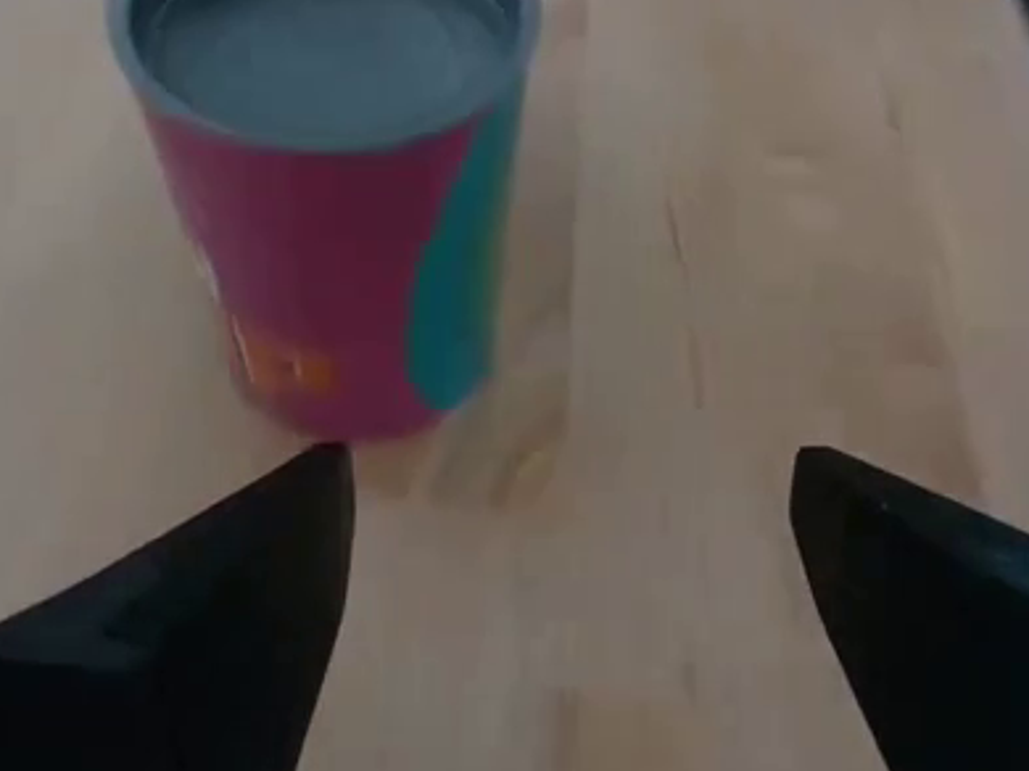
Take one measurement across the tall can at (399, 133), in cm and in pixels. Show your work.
Physical size ≈ 6.1 cm
Endpoints: (182, 219), (524, 85)
Apparent size = √((524 − 182)² + (219 − 85)²) = 367 px
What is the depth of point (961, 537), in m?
0.078
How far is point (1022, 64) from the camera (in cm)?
28.4
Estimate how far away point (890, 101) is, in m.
0.267
